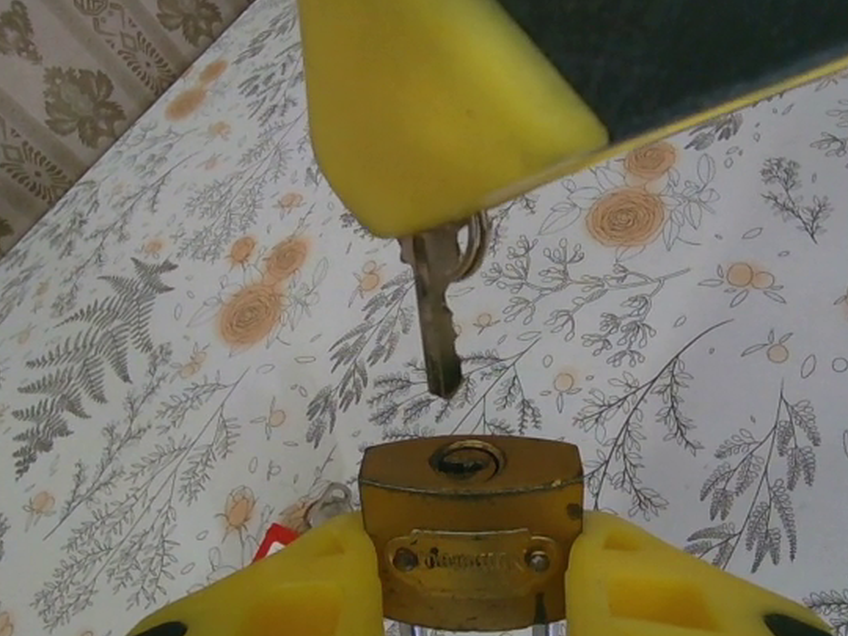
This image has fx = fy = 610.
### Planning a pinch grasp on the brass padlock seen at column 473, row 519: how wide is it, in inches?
About 1.1 in.

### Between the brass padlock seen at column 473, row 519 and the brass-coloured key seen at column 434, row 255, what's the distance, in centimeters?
About 3.6 cm.

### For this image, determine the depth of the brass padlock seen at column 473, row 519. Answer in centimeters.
About 8.2 cm.

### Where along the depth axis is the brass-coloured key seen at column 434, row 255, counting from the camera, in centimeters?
About 7.3 cm.

